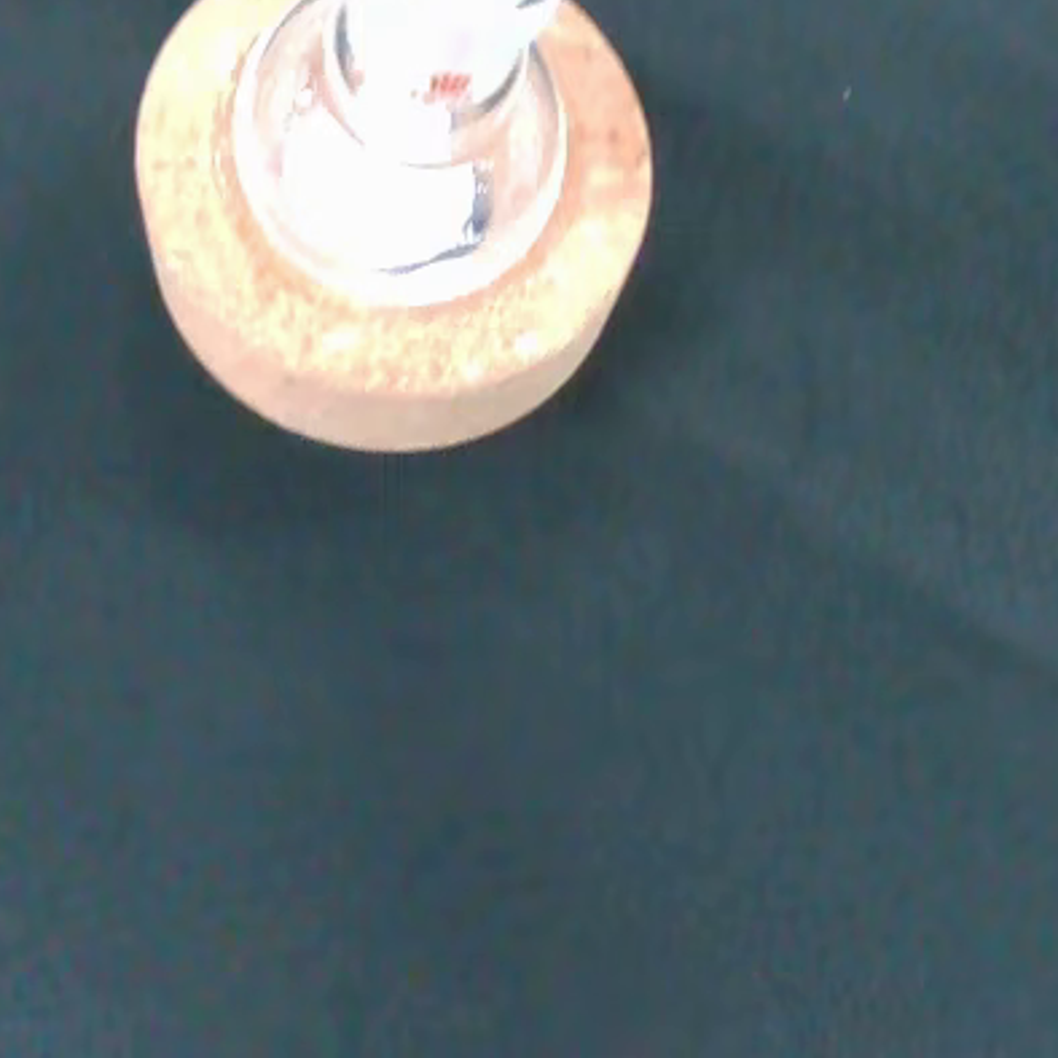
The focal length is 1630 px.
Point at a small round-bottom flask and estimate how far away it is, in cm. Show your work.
Pixel: (398, 106)
Opposite edges: (243, 74), (552, 78)
Apparent span = √((552 − 243)² + (78 − 74)²) = 309 px
Actual span ≈ 4.5 cm
Distance = focal length × actual span / apparent span = 1630 × 4.5 / 309 = 23.7 cm
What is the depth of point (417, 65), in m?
0.214
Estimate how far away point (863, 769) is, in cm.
26.3
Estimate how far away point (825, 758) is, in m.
0.263
